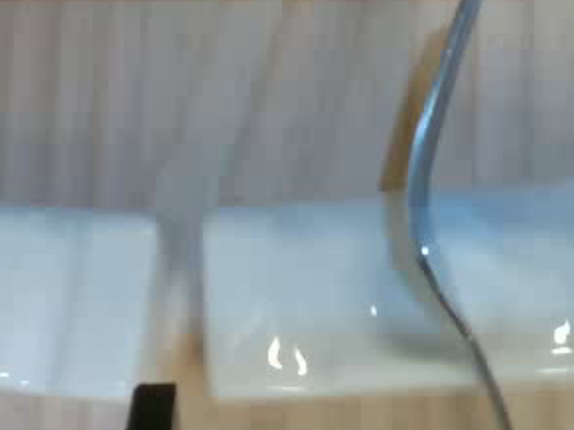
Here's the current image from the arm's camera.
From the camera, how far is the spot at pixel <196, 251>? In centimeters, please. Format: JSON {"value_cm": 27.2}
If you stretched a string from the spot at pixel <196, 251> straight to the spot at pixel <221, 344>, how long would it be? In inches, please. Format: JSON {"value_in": 1.2}
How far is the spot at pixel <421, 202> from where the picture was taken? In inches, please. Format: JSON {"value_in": 9.8}
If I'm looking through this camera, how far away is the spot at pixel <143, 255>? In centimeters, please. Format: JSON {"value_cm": 25.7}
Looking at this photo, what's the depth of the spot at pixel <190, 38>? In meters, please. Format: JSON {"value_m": 0.278}
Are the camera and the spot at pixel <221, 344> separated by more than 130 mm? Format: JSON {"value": true}
